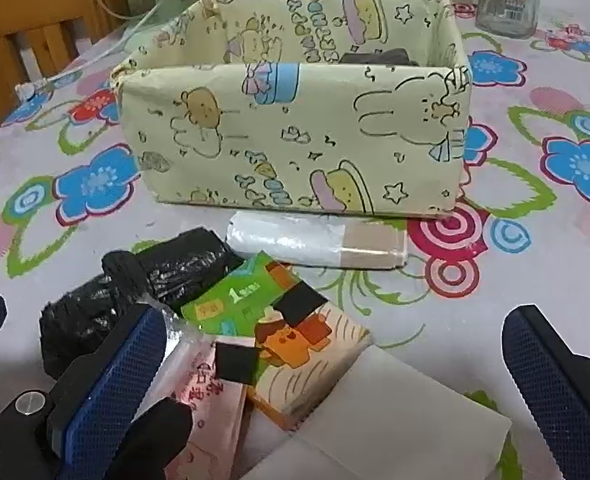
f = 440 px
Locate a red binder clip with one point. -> red binder clip not visible
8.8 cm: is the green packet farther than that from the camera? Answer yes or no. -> yes
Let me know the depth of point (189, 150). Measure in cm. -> 24.4
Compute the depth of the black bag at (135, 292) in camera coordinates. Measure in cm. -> 20.4
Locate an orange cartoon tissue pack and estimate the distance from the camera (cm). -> (315, 357), 17.5 cm
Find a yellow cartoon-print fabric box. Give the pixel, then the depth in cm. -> (293, 140), 22.5 cm
